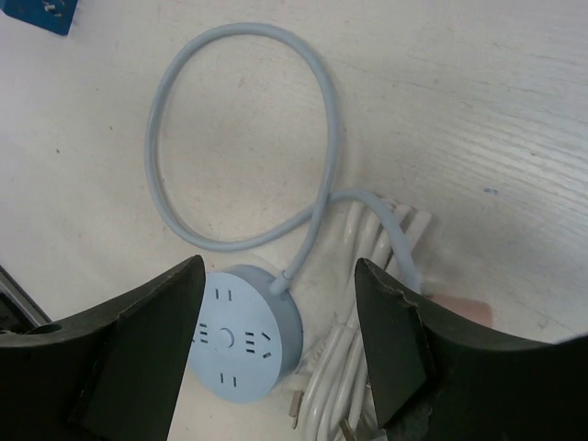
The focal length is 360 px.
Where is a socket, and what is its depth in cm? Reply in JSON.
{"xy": [241, 341], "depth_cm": 26.3}
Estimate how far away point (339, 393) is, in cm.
22.0
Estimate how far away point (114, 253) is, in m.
0.380
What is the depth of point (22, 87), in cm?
45.3
